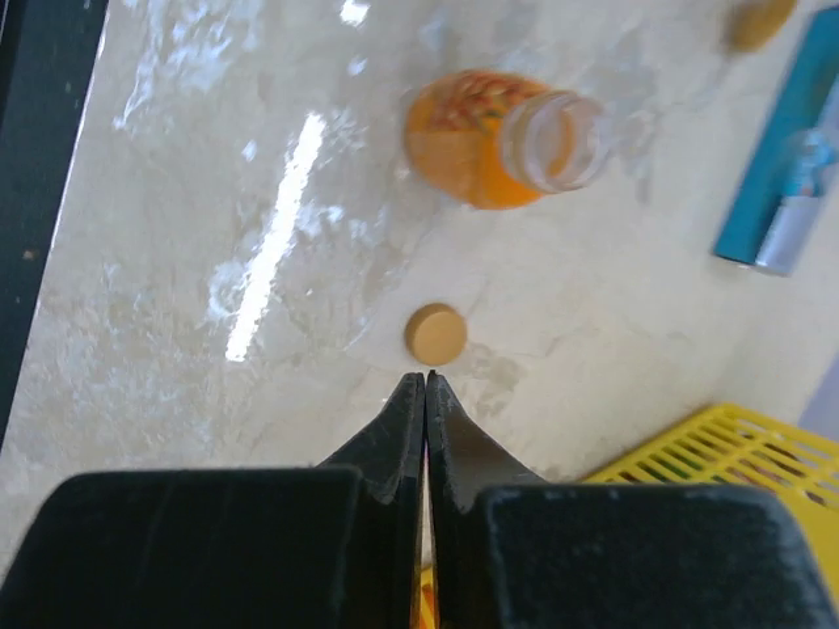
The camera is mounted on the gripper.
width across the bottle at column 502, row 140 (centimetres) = 5.7
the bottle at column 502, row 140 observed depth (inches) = 8.3
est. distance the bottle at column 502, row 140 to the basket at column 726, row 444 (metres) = 0.360
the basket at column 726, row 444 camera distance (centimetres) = 43.1
